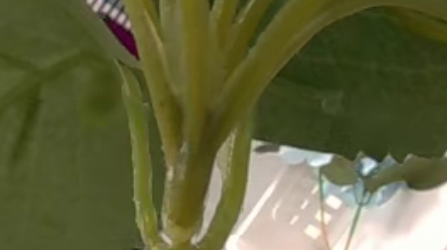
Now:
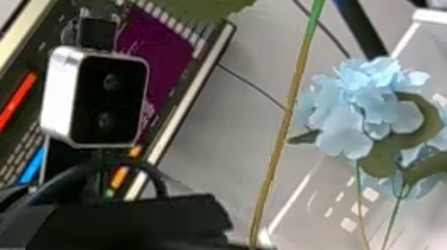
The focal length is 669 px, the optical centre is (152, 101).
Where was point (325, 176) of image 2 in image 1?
[290, 185]
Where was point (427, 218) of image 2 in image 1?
[387, 224]
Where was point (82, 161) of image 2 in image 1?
moved
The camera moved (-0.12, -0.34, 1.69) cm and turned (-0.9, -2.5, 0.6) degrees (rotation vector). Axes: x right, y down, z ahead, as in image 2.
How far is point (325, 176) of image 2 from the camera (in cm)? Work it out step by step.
Same point in image 1: (290, 185)
Lens distortion: small
With the camera's turn undone = (290, 185) rotated by (0.9, 2.5, -0.6) degrees = (321, 174)
Parallax in x = 321 − 325 = -4 px, too small to triangulate
Depth by eye ≈ 87.4 cm
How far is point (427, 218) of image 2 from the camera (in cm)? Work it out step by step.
Same point in image 1: (387, 224)
Lens distortion: small
With the camera's turn undone = (387, 224) rotated by (0.9, 2.5, -0.6) degrees = (421, 212)
Parallax in x = 421 − 427 = -6 px, too small to triangulate
Depth by eye ≈ 77.6 cm
